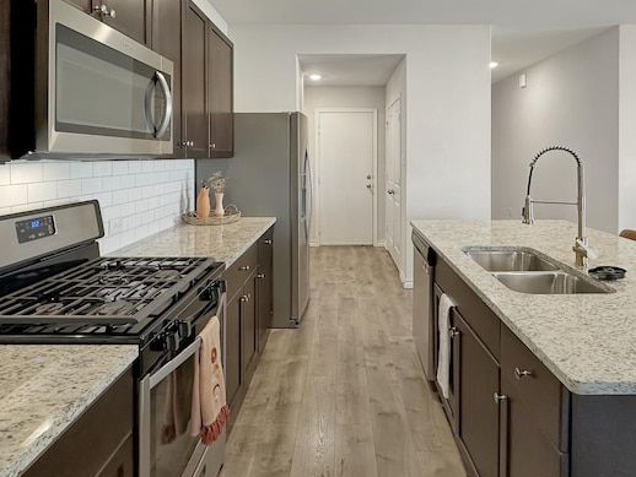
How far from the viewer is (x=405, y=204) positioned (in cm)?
633

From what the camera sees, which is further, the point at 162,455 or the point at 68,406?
the point at 162,455

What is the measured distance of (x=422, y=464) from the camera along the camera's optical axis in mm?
2627

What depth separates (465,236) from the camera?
10.9ft

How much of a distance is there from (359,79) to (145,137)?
20.9 ft

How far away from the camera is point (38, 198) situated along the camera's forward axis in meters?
2.31

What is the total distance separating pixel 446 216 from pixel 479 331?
4235 mm

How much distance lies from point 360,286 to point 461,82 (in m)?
2.23

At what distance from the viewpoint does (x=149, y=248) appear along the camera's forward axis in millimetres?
3082

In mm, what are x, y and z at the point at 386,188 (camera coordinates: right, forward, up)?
(959, 8947, 706)

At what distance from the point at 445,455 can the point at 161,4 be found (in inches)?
90.2

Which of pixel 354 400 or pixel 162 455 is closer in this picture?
pixel 162 455

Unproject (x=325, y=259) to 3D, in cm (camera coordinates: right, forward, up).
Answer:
(11, 830, -27)

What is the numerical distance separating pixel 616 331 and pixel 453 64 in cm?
502

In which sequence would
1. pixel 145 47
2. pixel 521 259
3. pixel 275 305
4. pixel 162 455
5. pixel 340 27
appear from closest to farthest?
pixel 162 455 → pixel 145 47 → pixel 521 259 → pixel 275 305 → pixel 340 27

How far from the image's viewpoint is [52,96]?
157cm

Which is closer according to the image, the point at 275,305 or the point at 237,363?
the point at 237,363

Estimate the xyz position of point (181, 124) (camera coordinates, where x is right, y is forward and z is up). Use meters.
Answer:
(-0.67, 3.15, 0.56)

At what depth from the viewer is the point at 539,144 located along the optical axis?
7.92 m

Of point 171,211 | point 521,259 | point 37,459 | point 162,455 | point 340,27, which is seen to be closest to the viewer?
point 37,459

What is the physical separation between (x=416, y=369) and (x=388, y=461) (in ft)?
3.97

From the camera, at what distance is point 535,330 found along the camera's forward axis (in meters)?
1.51

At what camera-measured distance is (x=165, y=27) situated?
2886 millimetres
